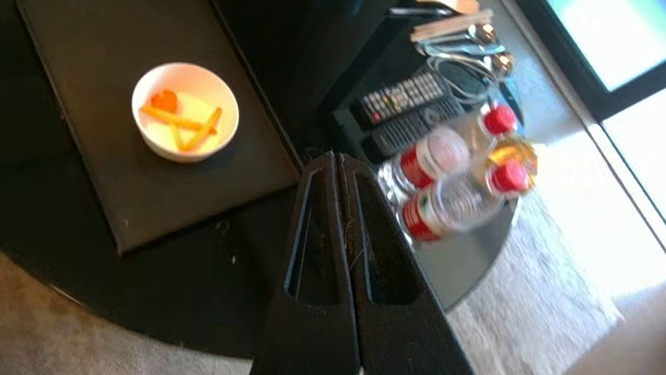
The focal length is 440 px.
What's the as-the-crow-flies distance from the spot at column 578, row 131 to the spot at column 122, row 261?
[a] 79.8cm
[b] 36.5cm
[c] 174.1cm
[c] 174.1cm

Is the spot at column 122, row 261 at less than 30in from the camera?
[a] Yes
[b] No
[a] Yes

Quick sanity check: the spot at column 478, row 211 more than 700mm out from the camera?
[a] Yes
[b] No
[b] No

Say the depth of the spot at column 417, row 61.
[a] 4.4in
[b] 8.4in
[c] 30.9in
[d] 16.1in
[c] 30.9in

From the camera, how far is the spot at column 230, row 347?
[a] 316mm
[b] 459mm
[b] 459mm

